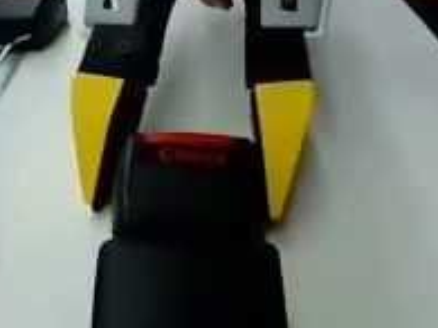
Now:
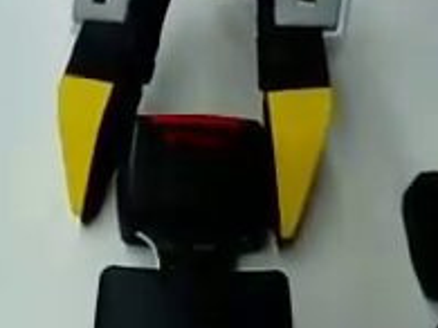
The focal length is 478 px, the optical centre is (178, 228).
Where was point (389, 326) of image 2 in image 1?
[77, 274]
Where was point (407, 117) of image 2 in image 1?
[187, 92]
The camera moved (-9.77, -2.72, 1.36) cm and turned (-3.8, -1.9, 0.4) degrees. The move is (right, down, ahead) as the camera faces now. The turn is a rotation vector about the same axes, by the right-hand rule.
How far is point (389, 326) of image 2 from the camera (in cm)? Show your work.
In image 1: (77, 274)
Lens distortion: too large to triangulate
Depth by eye ~ 14.4 cm
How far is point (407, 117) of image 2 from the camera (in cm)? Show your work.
In image 1: (187, 92)
Lens distortion: too large to triangulate
Depth by eye ~ 20.4 cm
